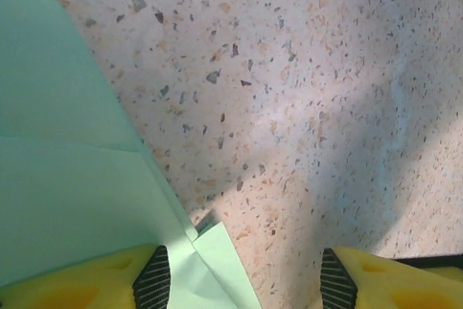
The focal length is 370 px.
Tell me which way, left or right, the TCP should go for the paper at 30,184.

left

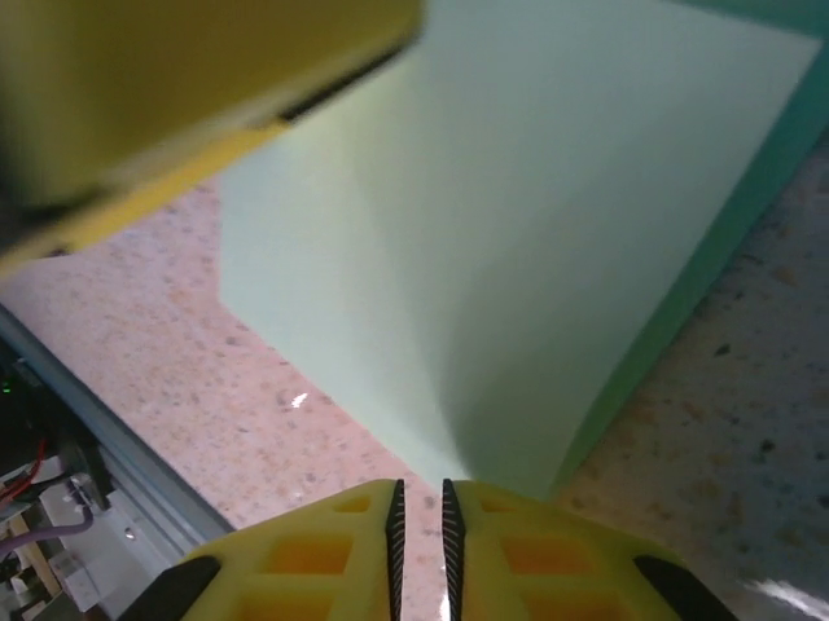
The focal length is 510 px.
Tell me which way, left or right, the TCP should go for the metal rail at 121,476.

left

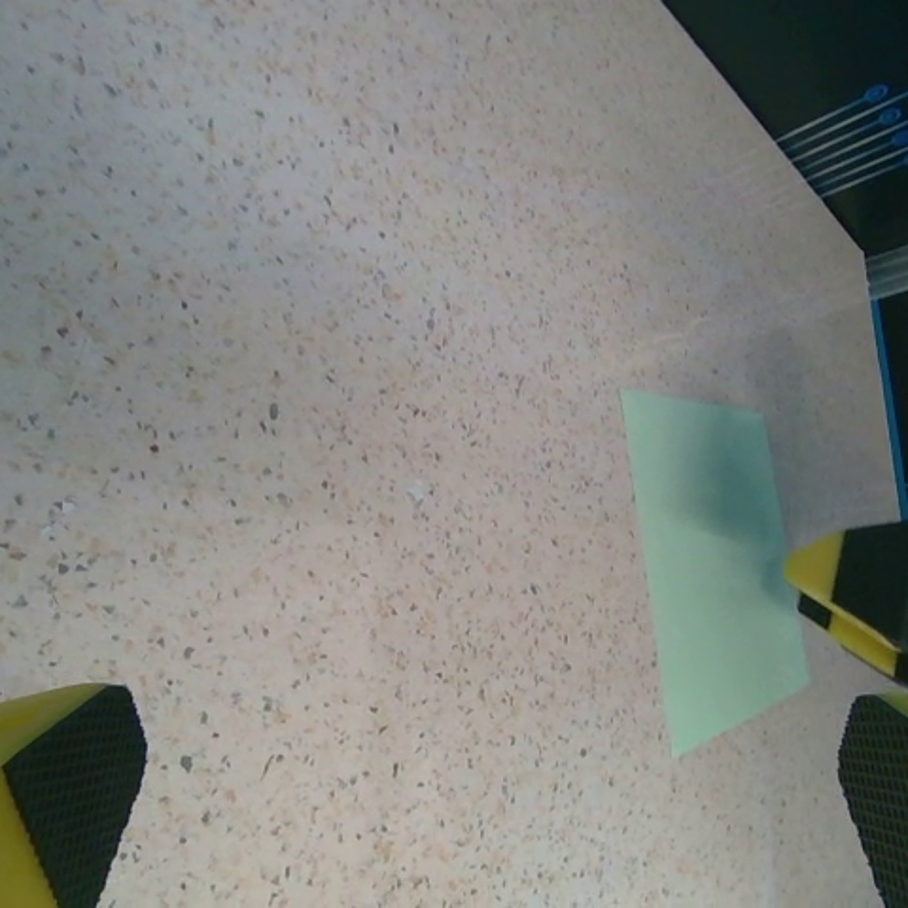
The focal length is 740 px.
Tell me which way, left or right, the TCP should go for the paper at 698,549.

right

